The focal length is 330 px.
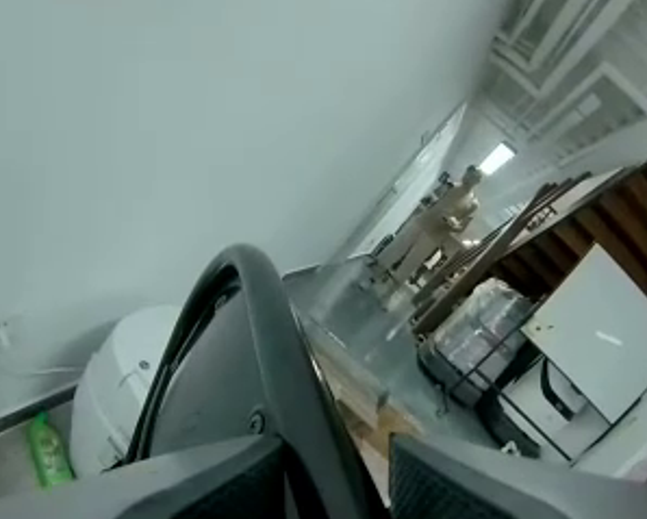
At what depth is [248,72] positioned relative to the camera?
64.1 centimetres

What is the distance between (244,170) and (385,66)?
0.675 metres

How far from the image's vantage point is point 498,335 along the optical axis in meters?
2.608

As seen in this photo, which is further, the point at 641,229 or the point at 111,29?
the point at 641,229

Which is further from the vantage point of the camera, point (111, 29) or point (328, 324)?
point (328, 324)

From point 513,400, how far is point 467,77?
2.785 m

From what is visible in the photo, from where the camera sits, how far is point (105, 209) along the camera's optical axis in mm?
580

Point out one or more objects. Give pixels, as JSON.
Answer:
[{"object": "green bottle", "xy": [48, 452]}]

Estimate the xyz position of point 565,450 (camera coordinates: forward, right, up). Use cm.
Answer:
(219.6, 211.7, -166.8)

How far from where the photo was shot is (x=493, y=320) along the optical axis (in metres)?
2.665

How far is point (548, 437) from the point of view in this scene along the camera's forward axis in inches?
93.35

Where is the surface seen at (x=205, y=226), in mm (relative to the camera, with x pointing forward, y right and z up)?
(949, -352, 98)

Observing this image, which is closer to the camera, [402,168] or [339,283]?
[402,168]

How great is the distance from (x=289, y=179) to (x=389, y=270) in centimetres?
330.8

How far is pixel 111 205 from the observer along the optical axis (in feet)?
1.933

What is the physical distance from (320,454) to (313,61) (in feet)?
2.944

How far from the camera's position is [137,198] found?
2.096ft

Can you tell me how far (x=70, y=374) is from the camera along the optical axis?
2.612ft
